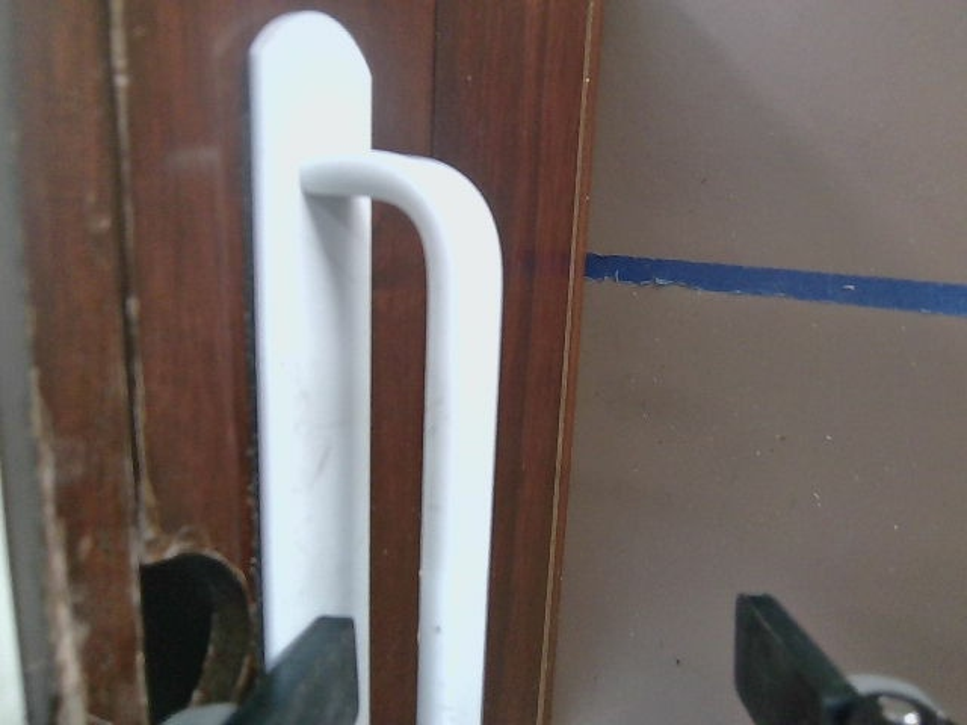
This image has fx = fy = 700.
Operator: If I want the fingers aimed exactly at the drawer at (508, 136), how do I shift them without going forward? In centimetres, please. No need to be exact. Leave out the unit. Positive means right and up.
Robot: (-1, 12)
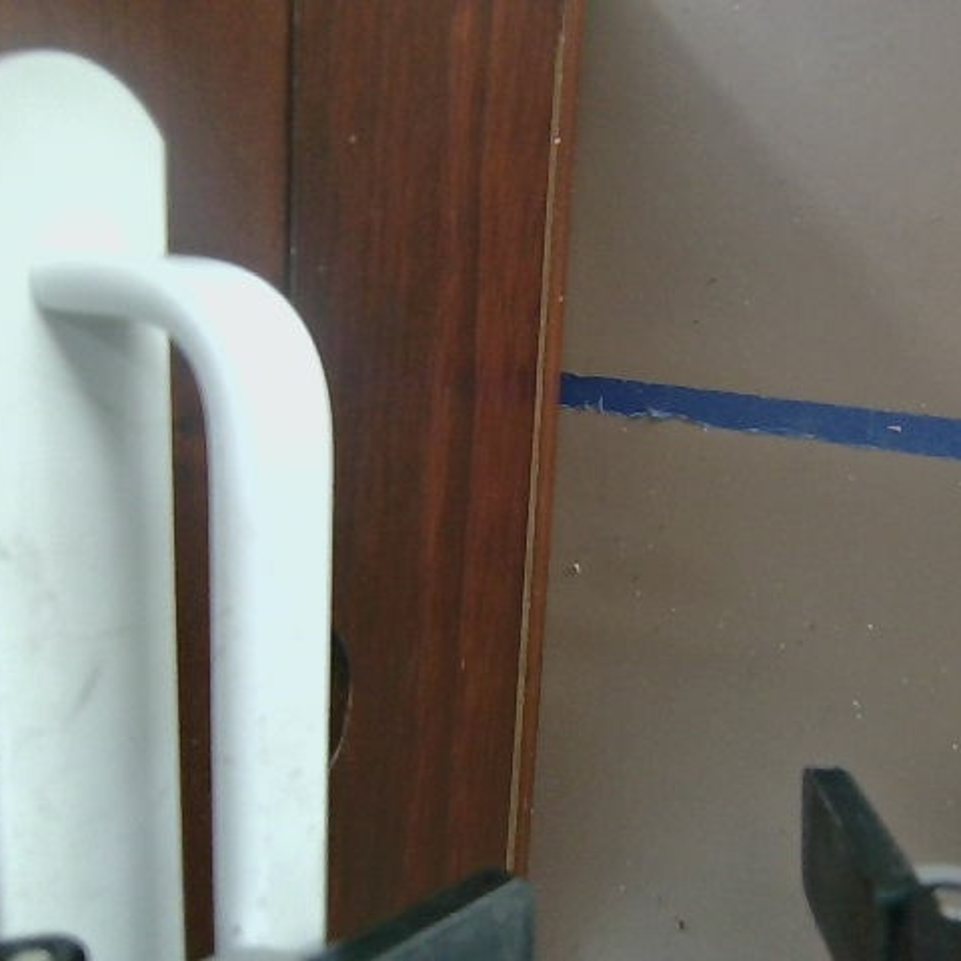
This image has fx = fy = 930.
Operator: If I want the fingers aimed exactly at the shut drawer at (419, 401), how do I shift them without going forward? In centimetres, please. No need to be exact. Leave out the unit. Use signs: + is right and up.
Robot: (-5, 7)
